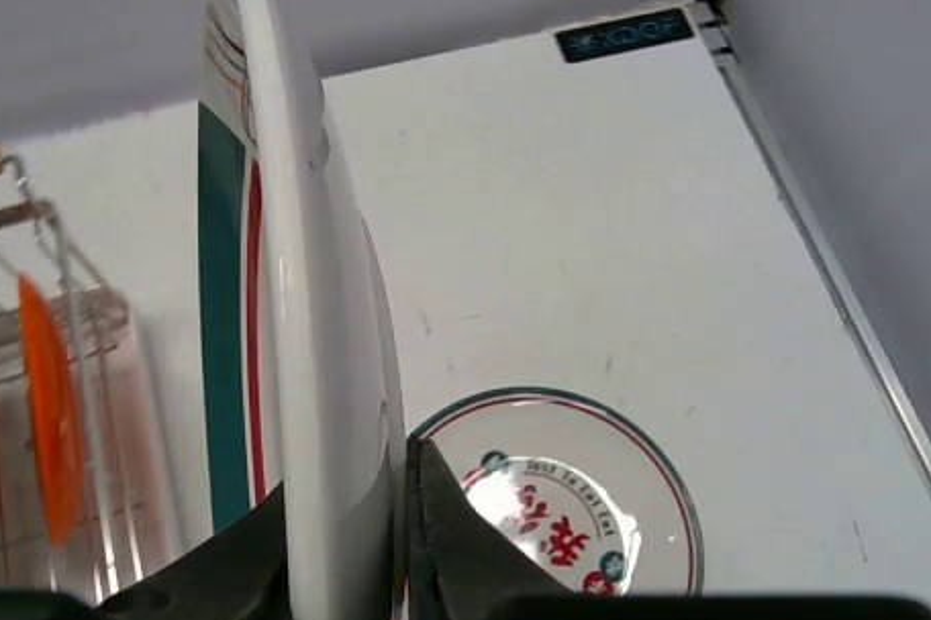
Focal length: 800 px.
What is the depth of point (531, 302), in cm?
55.8
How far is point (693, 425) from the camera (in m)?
0.521
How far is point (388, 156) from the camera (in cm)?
60.9
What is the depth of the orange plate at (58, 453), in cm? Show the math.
Real span ~ 12.3 cm
Edges: (39, 292), (68, 535)
Span in the image = sqrt((68 - 39)**2 + (535 - 292)**2) = 245 px
Depth = focal length * real span / span in the image = 800 * 12.3 / 245 = 40.2 cm
